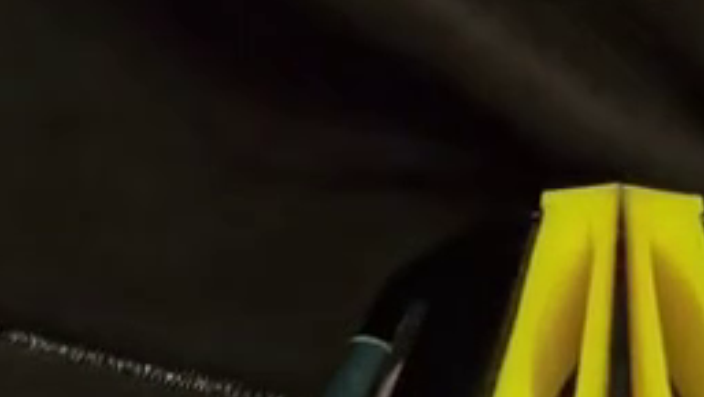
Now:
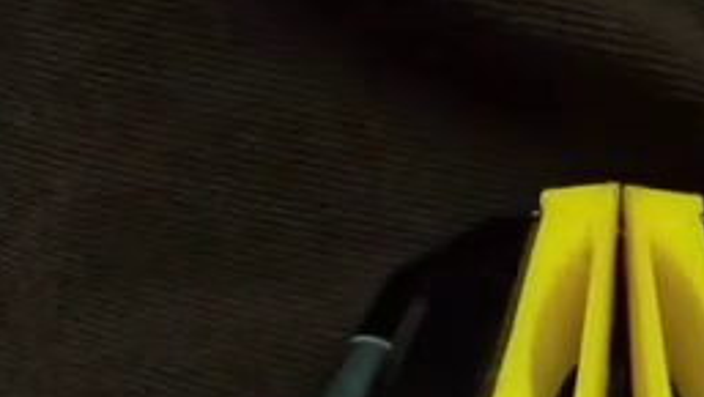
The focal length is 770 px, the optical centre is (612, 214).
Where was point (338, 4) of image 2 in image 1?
out of view
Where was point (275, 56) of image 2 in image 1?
out of view
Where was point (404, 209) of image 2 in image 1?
out of view
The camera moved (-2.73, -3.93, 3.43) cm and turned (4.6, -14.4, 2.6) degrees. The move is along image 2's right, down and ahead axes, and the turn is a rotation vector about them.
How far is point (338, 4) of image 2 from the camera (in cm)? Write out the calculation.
In image 1: out of view, so can't triangulate
Depth by eye ≈ 13.7 cm
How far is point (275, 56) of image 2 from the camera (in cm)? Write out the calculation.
In image 1: out of view, so can't triangulate
Depth by eye ≈ 13.8 cm
